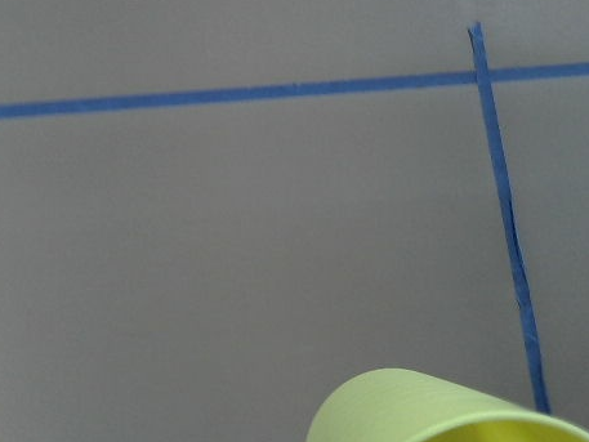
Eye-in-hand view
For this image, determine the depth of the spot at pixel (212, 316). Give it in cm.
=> 38.4
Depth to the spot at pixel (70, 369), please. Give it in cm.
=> 37.1
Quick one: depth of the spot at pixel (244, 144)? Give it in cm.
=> 40.3
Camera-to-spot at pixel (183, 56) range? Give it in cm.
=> 40.8
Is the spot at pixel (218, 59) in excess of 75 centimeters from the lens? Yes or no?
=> No
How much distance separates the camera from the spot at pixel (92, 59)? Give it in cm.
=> 40.2
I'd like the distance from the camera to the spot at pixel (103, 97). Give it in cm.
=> 39.9
